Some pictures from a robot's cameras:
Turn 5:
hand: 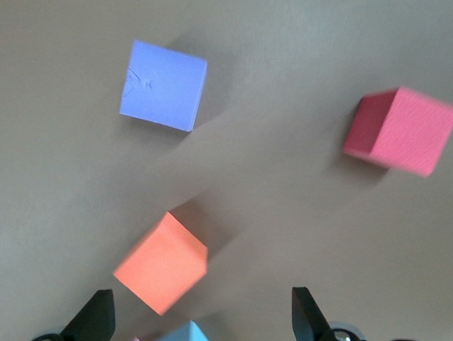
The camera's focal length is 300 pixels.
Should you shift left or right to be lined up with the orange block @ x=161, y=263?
left
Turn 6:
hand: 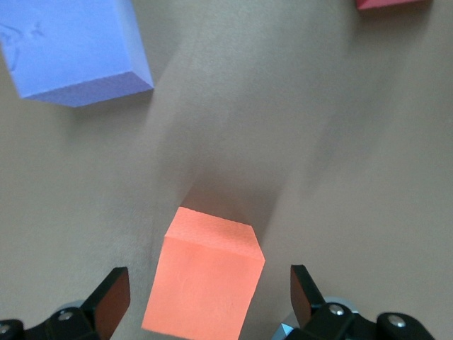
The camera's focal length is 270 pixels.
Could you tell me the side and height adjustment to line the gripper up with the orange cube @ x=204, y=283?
left 0.3 centimetres / down 0.7 centimetres
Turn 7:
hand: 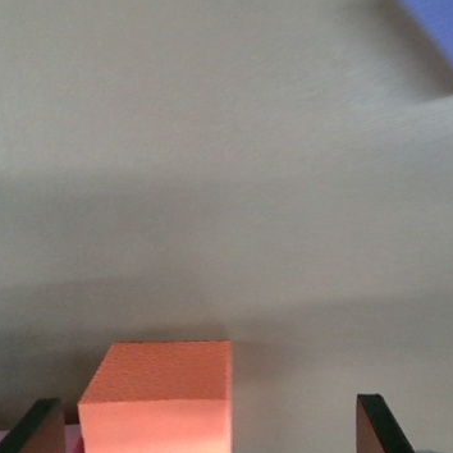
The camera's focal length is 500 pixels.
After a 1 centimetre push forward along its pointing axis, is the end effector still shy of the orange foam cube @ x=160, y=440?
yes
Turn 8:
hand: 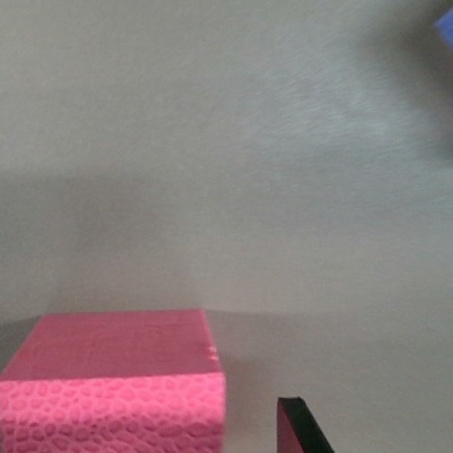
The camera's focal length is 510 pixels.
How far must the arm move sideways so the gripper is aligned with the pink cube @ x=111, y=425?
left 0.2 centimetres
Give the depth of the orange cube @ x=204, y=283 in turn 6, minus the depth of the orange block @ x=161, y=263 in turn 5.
-11.4 centimetres
